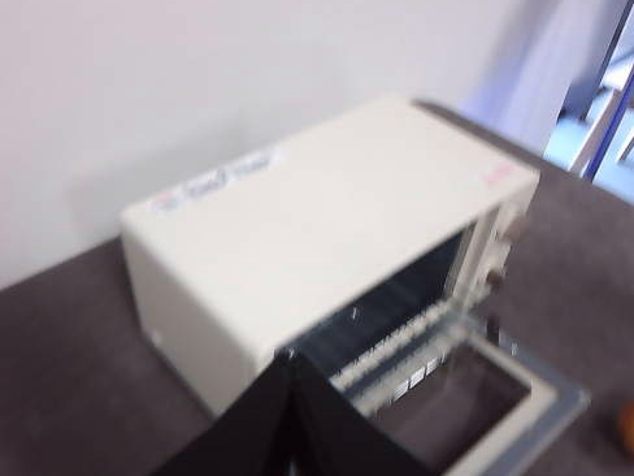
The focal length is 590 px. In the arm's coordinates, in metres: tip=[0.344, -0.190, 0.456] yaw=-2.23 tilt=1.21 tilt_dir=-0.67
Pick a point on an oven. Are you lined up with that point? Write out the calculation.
Oven: at (320, 233)
Spot straight below the gripper: below the picture
Error right in the picture: about 0.028 m
Error up in the picture: about 0.323 m
Picture right, in the arm's axes = (cos(yaw), sin(yaw)) = (cos(-2.23), sin(-2.23)) = (-0.612, -0.790)
Picture up, in the arm's axes = (-sin(yaw), cos(yaw)) = (0.790, -0.612)
Move = error right * picture right + error up * picture up = 0.028 * (-0.612, -0.790) + 0.323 * (0.790, -0.612) = (0.238, -0.220) m
New position = tip + move = (0.344, -0.190) + (0.238, -0.220) = (0.582, -0.410) m
Distance to move = sqrt(0.238^2 + (-0.220)^2) = 0.324 m
Lined up (within 0.02 m)? 0.324 >= 0.02, so no
